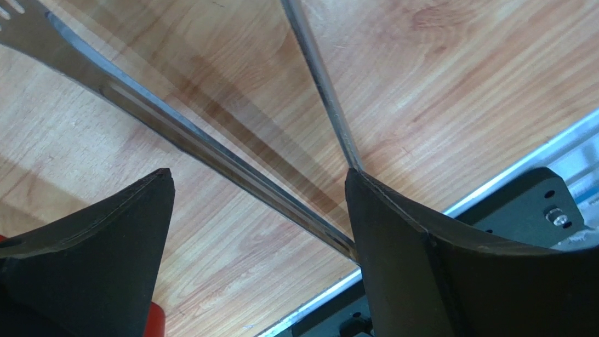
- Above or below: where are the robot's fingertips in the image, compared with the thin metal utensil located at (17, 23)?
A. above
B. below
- B.
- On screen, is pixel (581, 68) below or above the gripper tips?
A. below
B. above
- B.
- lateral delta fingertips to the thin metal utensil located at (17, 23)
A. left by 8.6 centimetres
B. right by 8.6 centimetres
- A.
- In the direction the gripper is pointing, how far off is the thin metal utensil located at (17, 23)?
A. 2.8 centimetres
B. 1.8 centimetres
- A.
